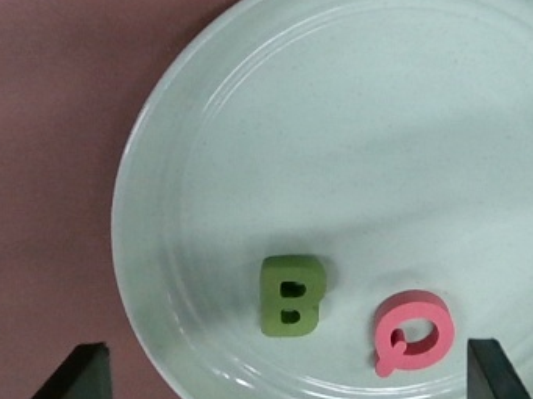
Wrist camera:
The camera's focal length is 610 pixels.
How far apart are the fingertips and the plate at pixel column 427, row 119? Answer in cm. Roughly is fine.
About 10 cm.
